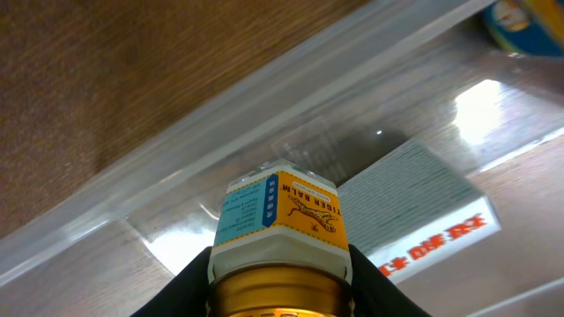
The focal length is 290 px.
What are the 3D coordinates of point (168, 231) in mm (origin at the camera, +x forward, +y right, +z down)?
(170, -68, 43)

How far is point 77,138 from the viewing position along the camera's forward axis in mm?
143

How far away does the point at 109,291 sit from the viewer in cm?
18.9

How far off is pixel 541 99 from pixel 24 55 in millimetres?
254

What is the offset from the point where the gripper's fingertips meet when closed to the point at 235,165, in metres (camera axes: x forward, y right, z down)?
(0.058, -0.024, -0.031)

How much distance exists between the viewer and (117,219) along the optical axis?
0.540ft

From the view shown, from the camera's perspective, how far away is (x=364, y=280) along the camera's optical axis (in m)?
0.070

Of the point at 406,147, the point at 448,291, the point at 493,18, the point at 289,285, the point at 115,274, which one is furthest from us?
the point at 448,291

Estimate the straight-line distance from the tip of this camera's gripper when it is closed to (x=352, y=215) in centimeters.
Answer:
5.1

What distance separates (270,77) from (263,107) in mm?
15

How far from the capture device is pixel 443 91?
144 millimetres

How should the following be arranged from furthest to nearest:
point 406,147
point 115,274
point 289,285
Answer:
point 115,274 > point 406,147 > point 289,285

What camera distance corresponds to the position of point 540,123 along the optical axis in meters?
0.157

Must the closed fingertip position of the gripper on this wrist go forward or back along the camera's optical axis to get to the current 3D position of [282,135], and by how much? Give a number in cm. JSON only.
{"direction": "forward", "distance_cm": 5.3}

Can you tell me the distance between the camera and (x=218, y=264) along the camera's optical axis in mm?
80

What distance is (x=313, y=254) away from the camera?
0.078 metres

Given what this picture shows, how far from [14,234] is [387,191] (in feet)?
0.686

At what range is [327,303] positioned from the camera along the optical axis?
71 mm

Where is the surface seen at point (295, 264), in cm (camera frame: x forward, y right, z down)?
(7.5, 0.3, 2.8)

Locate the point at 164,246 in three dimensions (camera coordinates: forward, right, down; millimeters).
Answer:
(175, -73, 54)

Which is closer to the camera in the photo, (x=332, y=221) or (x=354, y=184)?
(x=332, y=221)

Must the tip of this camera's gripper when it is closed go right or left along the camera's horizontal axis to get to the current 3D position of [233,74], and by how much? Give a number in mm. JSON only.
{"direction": "left", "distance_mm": 23}

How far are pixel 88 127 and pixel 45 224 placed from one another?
0.070m

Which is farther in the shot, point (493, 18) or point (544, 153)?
point (544, 153)

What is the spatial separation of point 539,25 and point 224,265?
0.129 metres

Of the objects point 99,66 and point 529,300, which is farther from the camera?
point 529,300

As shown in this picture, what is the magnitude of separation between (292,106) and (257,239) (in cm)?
8.0
